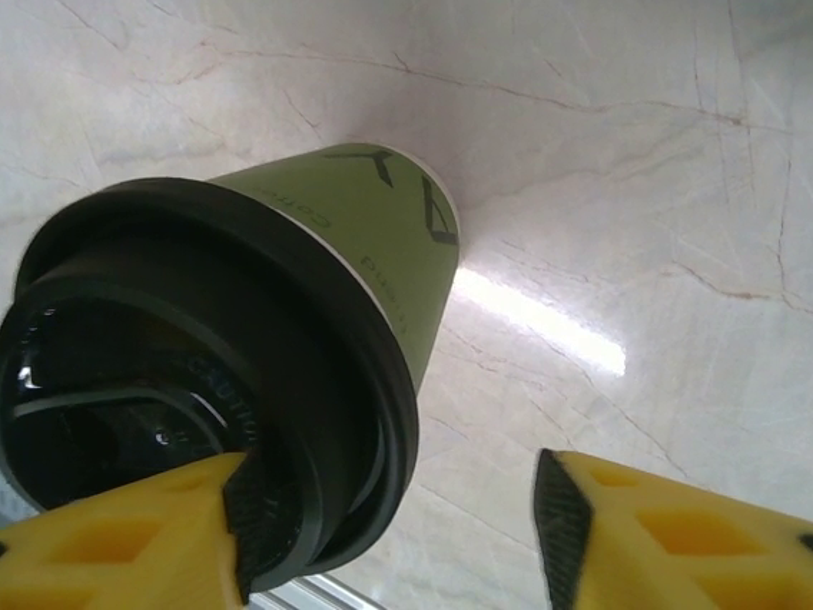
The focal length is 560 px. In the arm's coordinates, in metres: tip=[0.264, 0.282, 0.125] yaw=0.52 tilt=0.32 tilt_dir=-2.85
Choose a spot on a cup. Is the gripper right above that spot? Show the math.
Cup: at (381, 245)
Spot straight below the gripper: (412, 444)
Gap right in the picture ≈ -0.015 m
Gap up in the picture ≈ 0.027 m
Picture right, in the arm's axes = (cos(yaw), sin(yaw)) = (cos(0.52), sin(0.52)) = (0.868, 0.497)
Picture up, in the arm's axes = (-sin(yaw), cos(yaw)) = (-0.497, 0.868)
Move = gap right × picture right + gap up × picture up = -0.015 × (0.868, 0.497) + 0.027 × (-0.497, 0.868) = (-0.026, 0.016) m
Target = tip + move = (0.264, 0.282) + (-0.026, 0.016) = (0.238, 0.298) m
Distance to move = √((-0.026)² + 0.016²) = 0.031 m
Lined up (within 0.02 m)? 0.031 ≥ 0.02, so no
